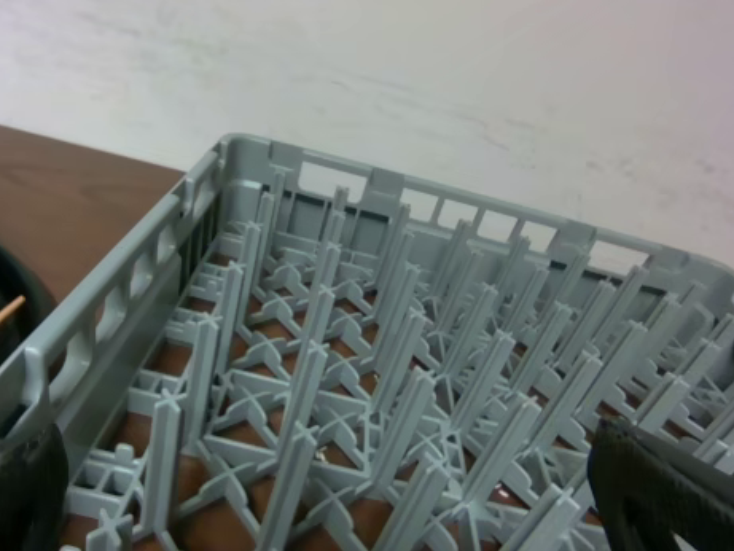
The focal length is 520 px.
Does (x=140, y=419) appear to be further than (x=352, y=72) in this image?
No

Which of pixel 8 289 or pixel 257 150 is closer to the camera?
pixel 8 289

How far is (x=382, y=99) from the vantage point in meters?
0.540

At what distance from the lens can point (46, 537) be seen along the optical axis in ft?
0.266

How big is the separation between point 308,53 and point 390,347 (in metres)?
0.319

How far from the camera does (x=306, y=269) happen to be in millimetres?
446

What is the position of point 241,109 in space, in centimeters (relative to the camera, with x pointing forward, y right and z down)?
(54.6, -13.6, -17.9)

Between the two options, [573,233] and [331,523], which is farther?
[573,233]

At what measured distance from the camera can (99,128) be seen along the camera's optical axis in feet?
1.831

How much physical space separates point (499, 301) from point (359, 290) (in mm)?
126

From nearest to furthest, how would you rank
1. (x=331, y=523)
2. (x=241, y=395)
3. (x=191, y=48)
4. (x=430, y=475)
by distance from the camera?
(x=430, y=475) → (x=331, y=523) → (x=241, y=395) → (x=191, y=48)

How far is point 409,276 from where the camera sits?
0.400 metres

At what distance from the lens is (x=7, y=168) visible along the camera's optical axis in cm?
48.5

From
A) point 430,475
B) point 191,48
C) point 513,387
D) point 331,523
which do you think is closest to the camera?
point 430,475

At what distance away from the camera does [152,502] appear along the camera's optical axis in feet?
0.765

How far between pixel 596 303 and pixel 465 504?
23.3cm

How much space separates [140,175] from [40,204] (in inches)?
4.74

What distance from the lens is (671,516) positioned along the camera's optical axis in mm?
74

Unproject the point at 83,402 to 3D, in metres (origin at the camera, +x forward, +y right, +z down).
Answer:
(0.231, -0.133, 0.059)

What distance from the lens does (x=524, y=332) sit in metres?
0.465

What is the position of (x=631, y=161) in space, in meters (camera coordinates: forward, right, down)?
(0.568, 0.279, -0.121)

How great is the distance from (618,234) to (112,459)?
0.438 metres

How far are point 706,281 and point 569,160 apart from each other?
0.176 metres
